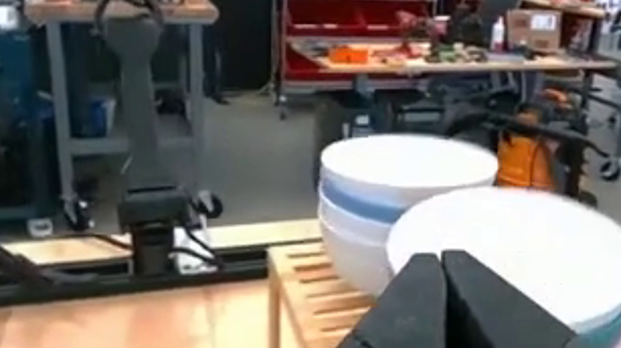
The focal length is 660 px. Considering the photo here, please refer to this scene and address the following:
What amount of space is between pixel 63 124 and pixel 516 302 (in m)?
3.02

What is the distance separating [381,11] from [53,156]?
2491 mm

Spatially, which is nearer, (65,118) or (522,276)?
(522,276)

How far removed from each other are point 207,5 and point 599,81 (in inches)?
101.62

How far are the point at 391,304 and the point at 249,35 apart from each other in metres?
4.88

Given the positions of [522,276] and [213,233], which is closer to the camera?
[522,276]

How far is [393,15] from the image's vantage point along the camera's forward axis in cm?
460.2

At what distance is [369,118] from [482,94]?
855mm

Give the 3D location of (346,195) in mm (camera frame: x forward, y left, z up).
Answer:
(514, -29, -16)

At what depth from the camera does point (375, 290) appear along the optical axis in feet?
1.76

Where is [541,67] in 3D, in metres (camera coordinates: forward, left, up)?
(3.346, -1.207, 0.555)

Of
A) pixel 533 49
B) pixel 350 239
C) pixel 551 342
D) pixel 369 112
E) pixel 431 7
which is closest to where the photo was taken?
pixel 551 342

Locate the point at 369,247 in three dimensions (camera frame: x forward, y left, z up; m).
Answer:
(0.510, -0.046, -0.057)

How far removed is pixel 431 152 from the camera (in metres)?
0.60

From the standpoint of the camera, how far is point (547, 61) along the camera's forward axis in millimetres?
3408

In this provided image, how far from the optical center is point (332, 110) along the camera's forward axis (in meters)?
3.37

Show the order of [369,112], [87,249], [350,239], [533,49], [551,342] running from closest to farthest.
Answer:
[551,342]
[350,239]
[87,249]
[369,112]
[533,49]

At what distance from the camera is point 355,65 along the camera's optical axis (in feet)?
10.64

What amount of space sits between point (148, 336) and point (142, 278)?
115 mm

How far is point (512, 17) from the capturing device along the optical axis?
363.4cm

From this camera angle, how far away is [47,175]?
3.02m

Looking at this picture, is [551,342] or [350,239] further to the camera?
[350,239]

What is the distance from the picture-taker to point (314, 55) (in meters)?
3.40
